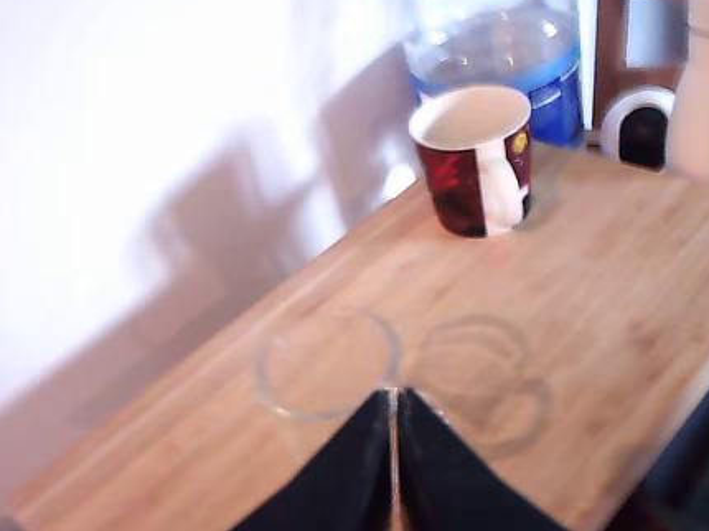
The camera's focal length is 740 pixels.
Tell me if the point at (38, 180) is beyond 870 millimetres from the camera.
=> no
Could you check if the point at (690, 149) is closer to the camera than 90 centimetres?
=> yes
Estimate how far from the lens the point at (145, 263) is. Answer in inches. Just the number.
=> 22.7
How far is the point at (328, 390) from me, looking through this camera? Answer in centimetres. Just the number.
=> 44.4
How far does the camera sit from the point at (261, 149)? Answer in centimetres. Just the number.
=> 61.0
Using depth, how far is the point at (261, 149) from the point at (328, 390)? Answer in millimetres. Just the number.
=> 245
